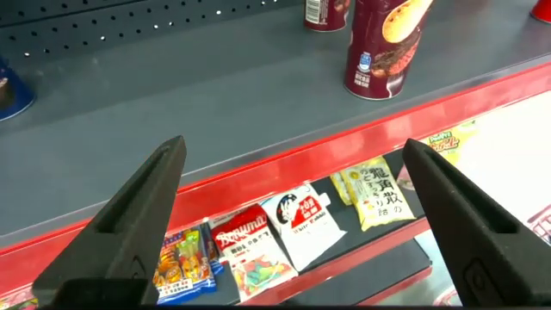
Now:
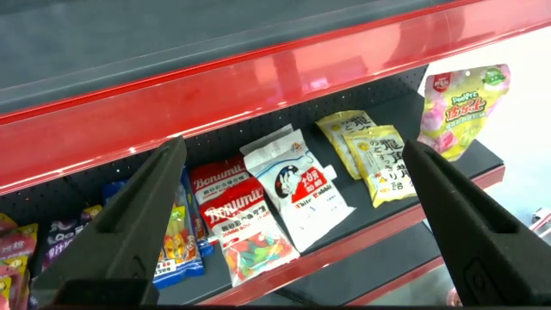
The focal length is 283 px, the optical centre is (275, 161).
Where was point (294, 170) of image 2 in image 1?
[293, 198]
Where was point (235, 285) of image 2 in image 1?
[243, 300]
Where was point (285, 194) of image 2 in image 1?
[285, 220]
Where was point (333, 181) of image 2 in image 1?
[327, 207]
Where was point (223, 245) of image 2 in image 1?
[232, 266]
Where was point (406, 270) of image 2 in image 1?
[396, 281]
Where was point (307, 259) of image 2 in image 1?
[304, 277]
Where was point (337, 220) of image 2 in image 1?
[330, 243]
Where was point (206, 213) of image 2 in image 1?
[217, 237]
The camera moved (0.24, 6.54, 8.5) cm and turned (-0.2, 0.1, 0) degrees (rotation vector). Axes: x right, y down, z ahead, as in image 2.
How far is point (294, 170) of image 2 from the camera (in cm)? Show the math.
In image 1: (293, 198)
Lens distortion: small
Without the rotation = (293, 198) rotated by (0.2, -0.1, 0) degrees = (292, 197)
Disparity in y = 197 - 170 = 27 px
Pixels from centre = 197 - 161 = 36 px
Depth = (focal length × move down - pixels from centre × move ahead) / disparity = (283 × 6.54 - 36 × 8.5) / 27 = (1850.82 - 306) / 27 = 1544.82 / 27 = 57.2 cm
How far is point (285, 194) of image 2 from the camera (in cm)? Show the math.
In image 1: (285, 220)
Lens distortion: small
Without the rotation = (285, 220) rotated by (0.2, -0.1, 0) degrees = (284, 219)
Disparity in y = 219 - 194 = 25 px
Pixels from centre = 219 - 161 = 58 px
Depth = (focal length × move down - pixels from centre × move ahead) / disparity = (283 × 6.54 - 58 × 8.5) / 25 = (1850.82 - 493) / 25 = 1357.82 / 25 = 54.3 cm
